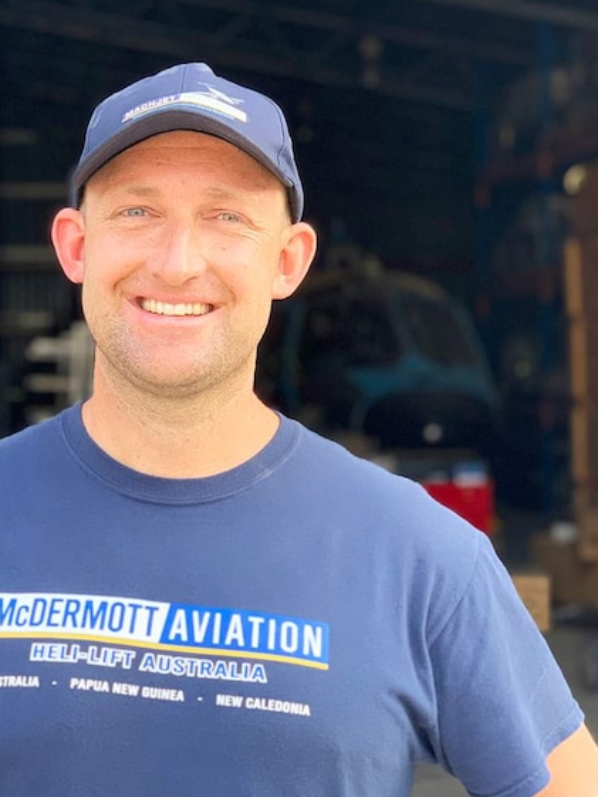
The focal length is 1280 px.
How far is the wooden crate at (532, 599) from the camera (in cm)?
319.3
